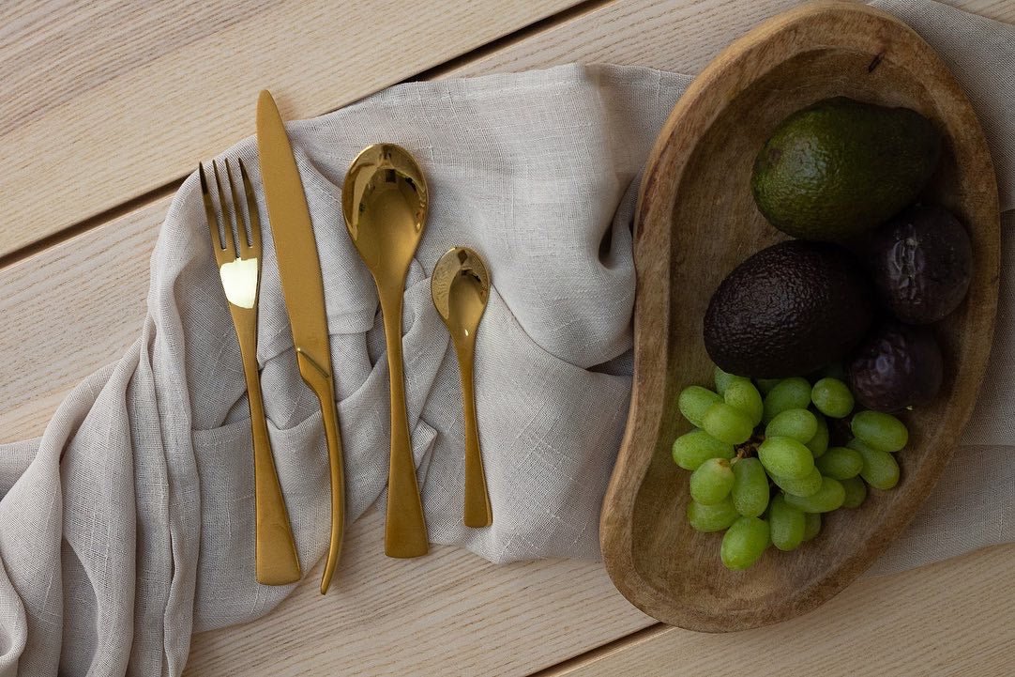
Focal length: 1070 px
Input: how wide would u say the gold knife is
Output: 17 millimeters.
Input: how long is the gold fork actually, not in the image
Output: 202 millimeters.
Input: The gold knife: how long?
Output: 238 millimeters.
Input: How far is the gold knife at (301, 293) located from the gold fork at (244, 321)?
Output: 30 millimeters.
